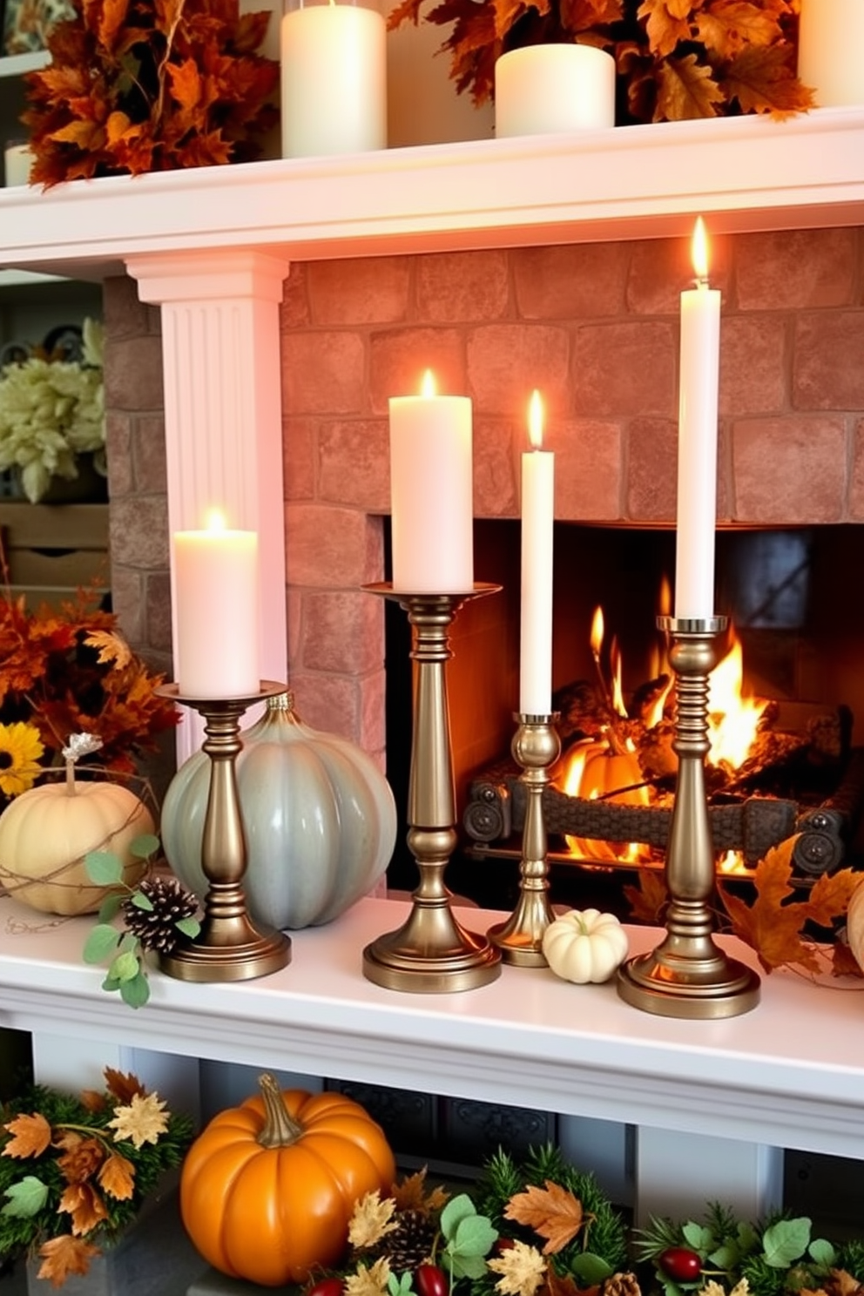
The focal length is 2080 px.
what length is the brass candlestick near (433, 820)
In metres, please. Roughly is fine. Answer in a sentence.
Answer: The overall length of the brass candlestick near (433, 820) works out to 0.26m.
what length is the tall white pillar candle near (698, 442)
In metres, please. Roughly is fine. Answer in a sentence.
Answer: The overall length of the tall white pillar candle near (698, 442) works out to 0.24m.
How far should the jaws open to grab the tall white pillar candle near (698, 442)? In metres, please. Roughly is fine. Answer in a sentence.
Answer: For the tall white pillar candle near (698, 442), the width is 0.02m.
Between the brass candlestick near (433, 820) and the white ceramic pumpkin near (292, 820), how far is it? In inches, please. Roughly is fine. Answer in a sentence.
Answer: distance from the white ceramic pumpkin near (292, 820) to the brass candlestick near (433, 820) is roughly 5in
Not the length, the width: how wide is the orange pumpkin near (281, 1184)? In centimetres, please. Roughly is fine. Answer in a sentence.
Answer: The orange pumpkin near (281, 1184) measures 14cm across.
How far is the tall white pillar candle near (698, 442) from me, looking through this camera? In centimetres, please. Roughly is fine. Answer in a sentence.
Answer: In camera coordinates, the tall white pillar candle near (698, 442) has a depth of 126cm.
